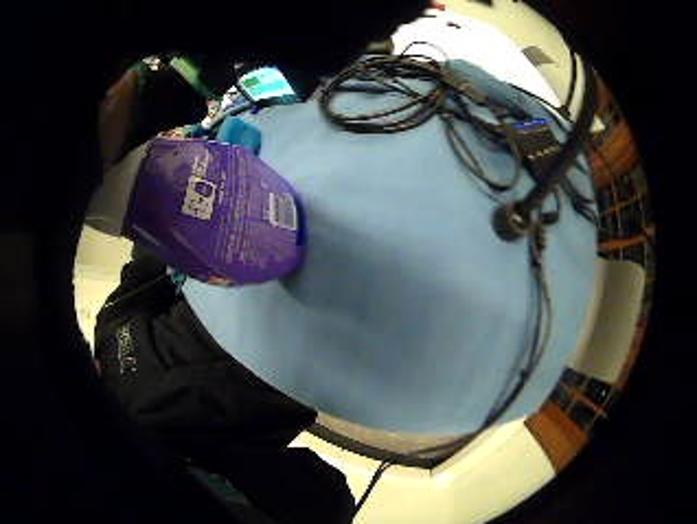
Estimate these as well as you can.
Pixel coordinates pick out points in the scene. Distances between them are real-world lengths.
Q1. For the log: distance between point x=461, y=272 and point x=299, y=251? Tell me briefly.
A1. Roughly 145 mm.

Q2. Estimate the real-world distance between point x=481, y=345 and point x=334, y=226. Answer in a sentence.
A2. My estimate is 176 mm.

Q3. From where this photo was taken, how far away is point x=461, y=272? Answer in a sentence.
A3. The depth is 126 mm.

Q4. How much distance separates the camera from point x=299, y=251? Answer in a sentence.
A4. The camera is 154 mm from point x=299, y=251.

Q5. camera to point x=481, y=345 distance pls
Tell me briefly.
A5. 117 mm.

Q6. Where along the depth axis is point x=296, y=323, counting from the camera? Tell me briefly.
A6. 160 mm or so.

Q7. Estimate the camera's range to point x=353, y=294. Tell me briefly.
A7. 147 mm.

